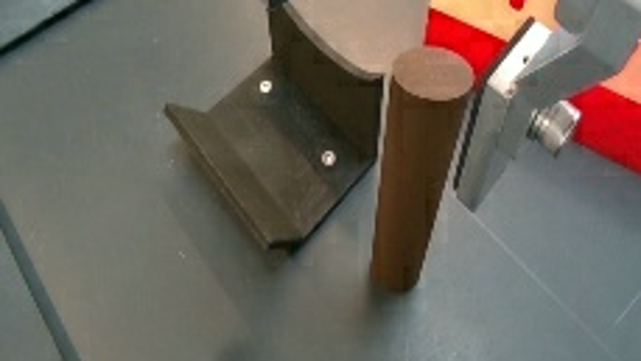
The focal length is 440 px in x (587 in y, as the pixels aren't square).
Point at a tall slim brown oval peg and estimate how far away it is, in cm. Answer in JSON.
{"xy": [429, 90], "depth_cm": 17.8}
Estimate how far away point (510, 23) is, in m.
0.342
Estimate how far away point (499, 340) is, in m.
0.284
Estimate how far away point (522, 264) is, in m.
0.308
